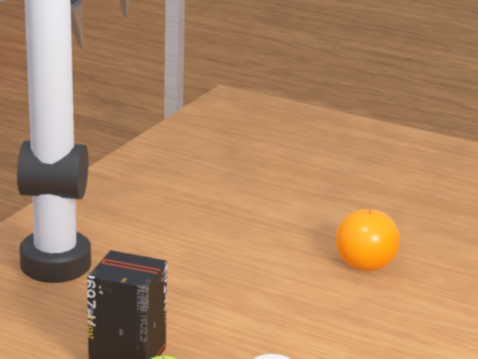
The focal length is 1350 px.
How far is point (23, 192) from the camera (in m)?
1.68
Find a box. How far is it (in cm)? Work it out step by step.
Position in the image: (127, 307)
Edges: (87, 304), (166, 304)
Apparent size = 166 - 87 = 79 px
True size ≈ 9.4 cm
Distance from the camera = focal length · true size / apparent size = 1350 · 9.4 / 79 = 160.6 cm
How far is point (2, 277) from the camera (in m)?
1.73
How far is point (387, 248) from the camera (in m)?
1.74
